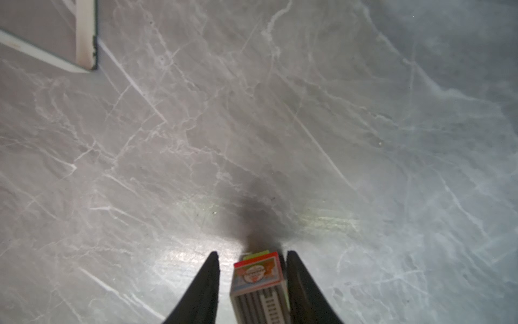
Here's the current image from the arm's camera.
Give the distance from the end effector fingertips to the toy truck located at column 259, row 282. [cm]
1.1
